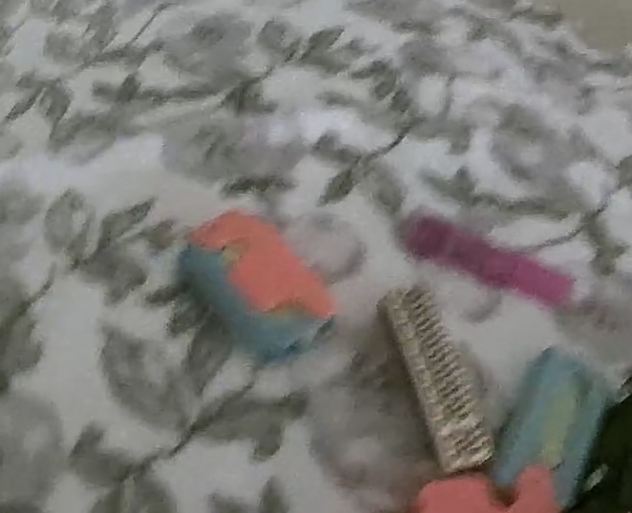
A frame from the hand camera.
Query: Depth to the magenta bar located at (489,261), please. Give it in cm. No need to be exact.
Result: 27 centimetres.
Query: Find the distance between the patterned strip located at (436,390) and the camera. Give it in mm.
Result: Somewhere near 220 millimetres.
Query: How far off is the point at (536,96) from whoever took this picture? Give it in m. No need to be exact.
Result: It's 0.36 metres away.
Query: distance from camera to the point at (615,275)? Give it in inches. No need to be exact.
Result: Roughly 11 inches from the viewpoint.
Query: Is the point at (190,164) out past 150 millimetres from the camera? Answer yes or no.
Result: Yes.
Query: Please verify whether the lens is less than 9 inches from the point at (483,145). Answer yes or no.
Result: No.
